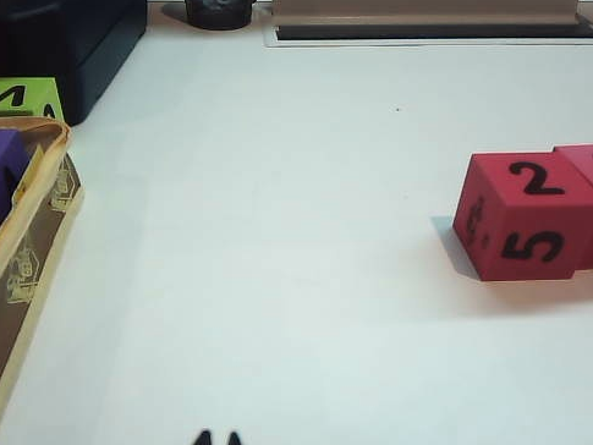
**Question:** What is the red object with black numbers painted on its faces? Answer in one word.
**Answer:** block

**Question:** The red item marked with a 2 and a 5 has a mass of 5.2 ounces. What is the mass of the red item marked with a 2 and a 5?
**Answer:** Its mass is 5.2 ounces.

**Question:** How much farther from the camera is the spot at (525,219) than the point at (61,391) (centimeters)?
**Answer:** 4.3 centimetres

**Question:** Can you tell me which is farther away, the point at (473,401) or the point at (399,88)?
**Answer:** the point at (399,88)

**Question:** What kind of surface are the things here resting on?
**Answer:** a smooth white tabletop

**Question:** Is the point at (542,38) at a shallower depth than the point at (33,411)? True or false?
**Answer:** false

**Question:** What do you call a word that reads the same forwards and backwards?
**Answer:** a palindrome

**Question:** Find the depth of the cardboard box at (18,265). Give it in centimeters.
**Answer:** 25.6 centimetres

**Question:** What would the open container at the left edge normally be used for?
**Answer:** holding or storing things

